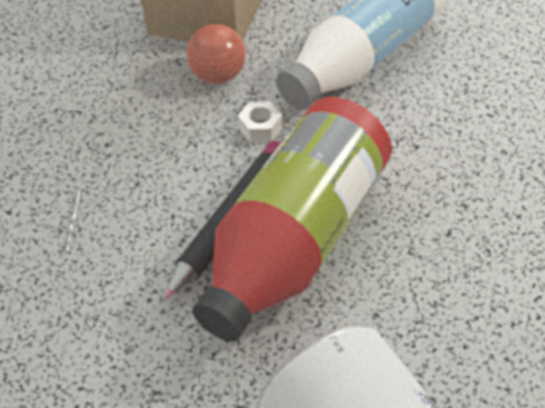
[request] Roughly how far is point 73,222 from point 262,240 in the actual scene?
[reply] ~146mm.
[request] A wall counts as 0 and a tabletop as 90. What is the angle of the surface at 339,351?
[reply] ~83°.
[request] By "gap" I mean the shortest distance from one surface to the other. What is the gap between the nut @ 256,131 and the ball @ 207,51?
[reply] ~28mm.
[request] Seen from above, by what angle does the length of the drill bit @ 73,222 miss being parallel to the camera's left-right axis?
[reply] ~90°.
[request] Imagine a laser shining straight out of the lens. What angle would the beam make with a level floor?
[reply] ~51°.
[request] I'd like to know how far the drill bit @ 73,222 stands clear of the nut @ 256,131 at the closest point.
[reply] ~115mm.
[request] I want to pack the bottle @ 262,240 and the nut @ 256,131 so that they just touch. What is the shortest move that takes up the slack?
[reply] ~28mm.
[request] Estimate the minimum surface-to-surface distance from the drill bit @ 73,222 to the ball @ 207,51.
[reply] ~118mm.
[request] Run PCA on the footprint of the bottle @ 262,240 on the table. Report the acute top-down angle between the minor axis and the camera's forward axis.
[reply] ~60°.
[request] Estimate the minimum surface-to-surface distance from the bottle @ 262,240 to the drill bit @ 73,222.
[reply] ~97mm.
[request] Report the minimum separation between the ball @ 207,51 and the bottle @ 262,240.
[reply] ~79mm.
